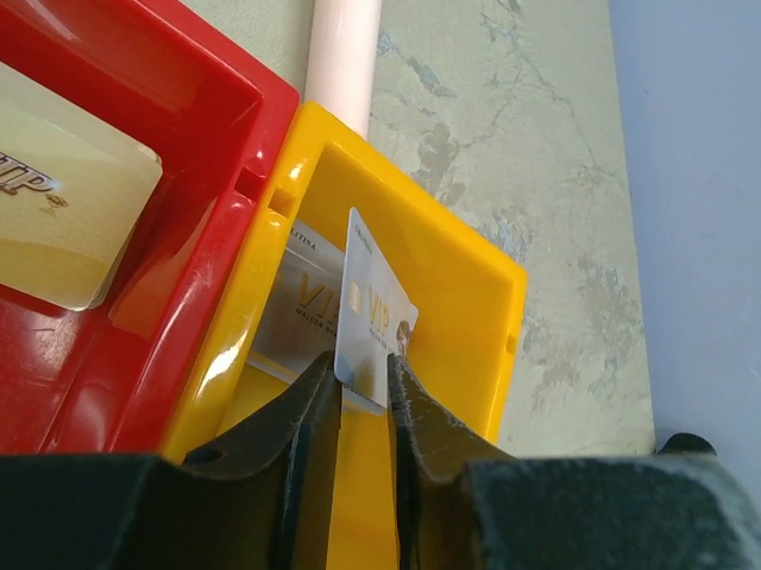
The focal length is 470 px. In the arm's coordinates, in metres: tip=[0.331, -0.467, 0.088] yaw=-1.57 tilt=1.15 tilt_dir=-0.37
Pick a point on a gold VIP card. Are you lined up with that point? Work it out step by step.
Gold VIP card: at (77, 181)
Where the gripper would land, going straight down: (362, 365)
Error right in the picture ≈ -0.079 m
Error up in the picture ≈ 0.053 m
Picture right, in the arm's axes = (cos(yaw), sin(yaw)) = (cos(-1.57), sin(-1.57)) = (0.001, -1.000)
Picture up, in the arm's axes = (-sin(yaw), cos(yaw)) = (1.000, 0.001)
Move = error right * picture right + error up * picture up = -0.079 * (0.001, -1.000) + 0.053 * (1.000, 0.001) = (0.053, 0.079) m
New position = tip + move = (0.331, -0.467) + (0.053, 0.079) = (0.384, -0.388) m
Length of the move = sqrt(0.053^2 + 0.079^2) = 0.095 m
Lined up (within 0.02 m)? 0.095 >= 0.02, so no
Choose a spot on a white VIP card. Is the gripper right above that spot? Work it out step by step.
White VIP card: at (376, 311)
Where the gripper would land, going straight down: (362, 365)
Error right in the picture ≈ 0.004 m
Error up in the picture ≈ 0.017 m
Picture right, in the arm's axes = (cos(yaw), sin(yaw)) = (cos(-1.57), sin(-1.57)) = (0.001, -1.000)
Picture up, in the arm's axes = (-sin(yaw), cos(yaw)) = (1.000, 0.001)
Move = error right * picture right + error up * picture up = 0.004 * (0.001, -1.000) + 0.017 * (1.000, 0.001) = (0.017, -0.004) m
New position = tip + move = (0.331, -0.467) + (0.017, -0.004) = (0.348, -0.471) m
Length of the move = sqrt(0.017^2 + (-0.004)^2) = 0.017 m
Lined up (within 0.02 m)? 0.017 < 0.02, so yes
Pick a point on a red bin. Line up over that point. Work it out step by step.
Red bin: at (93, 379)
Where the gripper would land, going straight down: (362, 365)
Error right in the picture ≈ -0.069 m
Error up in the picture ≈ -0.005 m
Picture right, in the arm's axes = (cos(yaw), sin(yaw)) = (cos(-1.57), sin(-1.57)) = (0.001, -1.000)
Picture up, in the arm's axes = (-sin(yaw), cos(yaw)) = (1.000, 0.001)
Move = error right * picture right + error up * picture up = -0.069 * (0.001, -1.000) + (-0.005) * (1.000, 0.001) = (-0.005, 0.069) m
New position = tip + move = (0.331, -0.467) + (-0.005, 0.069) = (0.326, -0.398) m
Length of the move = sqrt((-0.005)^2 + 0.069^2) = 0.069 m
Lined up to begin with (within 0.02 m)? 0.069 >= 0.02, so no
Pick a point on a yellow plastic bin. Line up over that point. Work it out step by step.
Yellow plastic bin: at (466, 287)
Where the gripper would land, going straight down: (362, 365)
Error right in the picture ≈ 0.060 m
Error up in the picture ≈ 0.033 m
Picture right, in the arm's axes = (cos(yaw), sin(yaw)) = (cos(-1.57), sin(-1.57)) = (0.001, -1.000)
Picture up, in the arm's axes = (-sin(yaw), cos(yaw)) = (1.000, 0.001)
Move = error right * picture right + error up * picture up = 0.060 * (0.001, -1.000) + 0.033 * (1.000, 0.001) = (0.033, -0.060) m
New position = tip + move = (0.331, -0.467) + (0.033, -0.060) = (0.364, -0.527) m
Length of the move = sqrt(0.033^2 + (-0.060)^2) = 0.068 m
Lined up to begin with (within 0.02 m)? 0.068 >= 0.02, so no
